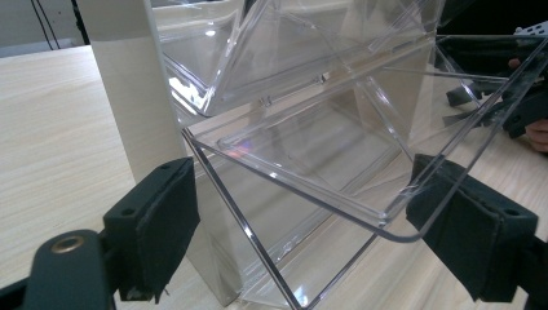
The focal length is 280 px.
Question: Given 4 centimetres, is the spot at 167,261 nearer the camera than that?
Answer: no

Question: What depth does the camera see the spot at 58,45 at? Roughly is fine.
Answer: Close to 134 centimetres.

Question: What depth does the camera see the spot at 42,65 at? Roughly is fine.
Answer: It's 36 centimetres away.

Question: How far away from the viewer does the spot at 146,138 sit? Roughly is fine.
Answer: I'd estimate 16 centimetres.

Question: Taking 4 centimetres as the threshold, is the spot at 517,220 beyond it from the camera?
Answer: yes

